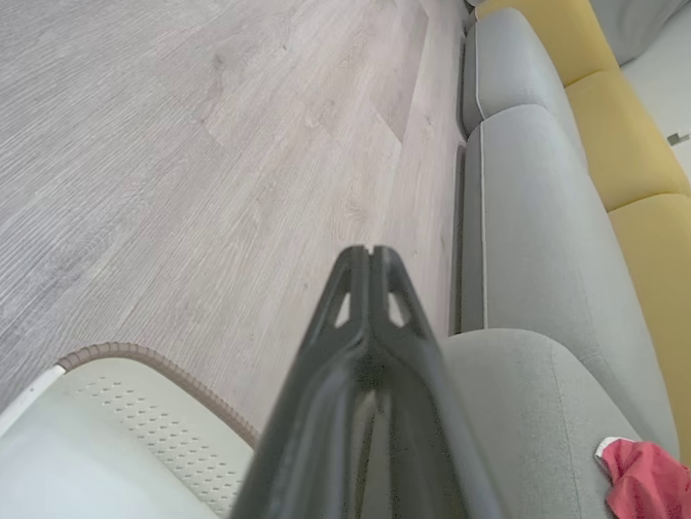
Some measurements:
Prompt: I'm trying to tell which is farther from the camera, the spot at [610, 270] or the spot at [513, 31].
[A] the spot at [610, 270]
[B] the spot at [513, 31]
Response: [B]

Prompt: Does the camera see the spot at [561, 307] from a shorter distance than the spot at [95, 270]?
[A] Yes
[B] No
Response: [B]

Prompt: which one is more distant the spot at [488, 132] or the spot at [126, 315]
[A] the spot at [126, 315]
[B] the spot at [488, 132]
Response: [B]

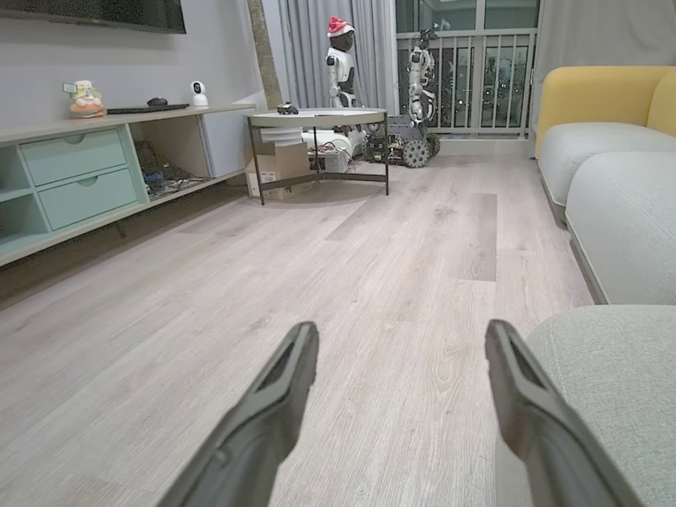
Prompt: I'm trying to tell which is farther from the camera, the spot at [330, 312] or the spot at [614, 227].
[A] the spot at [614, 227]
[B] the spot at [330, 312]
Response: [B]

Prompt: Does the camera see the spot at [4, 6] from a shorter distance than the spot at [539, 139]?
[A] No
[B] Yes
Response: [B]

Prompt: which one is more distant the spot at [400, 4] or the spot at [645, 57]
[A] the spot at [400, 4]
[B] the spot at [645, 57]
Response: [A]

